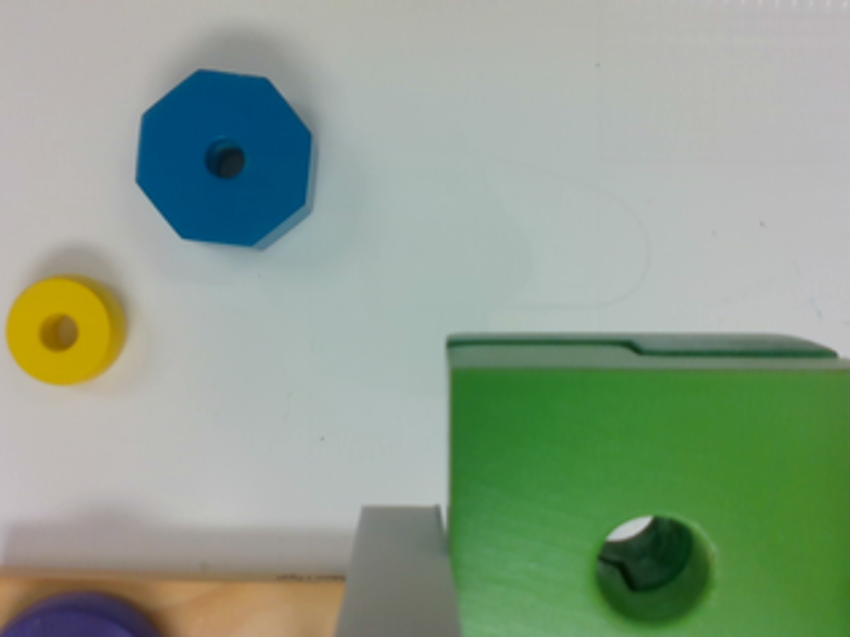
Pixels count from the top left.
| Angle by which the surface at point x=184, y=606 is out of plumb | 89 degrees |
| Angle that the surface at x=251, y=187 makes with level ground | 1 degree |
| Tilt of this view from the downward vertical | 2 degrees |
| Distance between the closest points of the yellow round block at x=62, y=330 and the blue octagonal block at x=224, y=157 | 4.3 cm |
